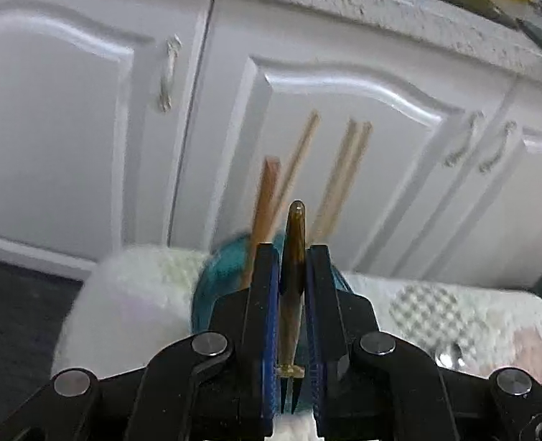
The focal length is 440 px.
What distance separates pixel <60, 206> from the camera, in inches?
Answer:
28.5 in
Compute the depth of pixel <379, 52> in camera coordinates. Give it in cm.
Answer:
52.4 cm
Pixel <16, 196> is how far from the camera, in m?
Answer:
0.707 m
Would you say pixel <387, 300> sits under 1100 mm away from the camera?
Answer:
yes
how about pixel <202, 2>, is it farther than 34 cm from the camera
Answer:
yes
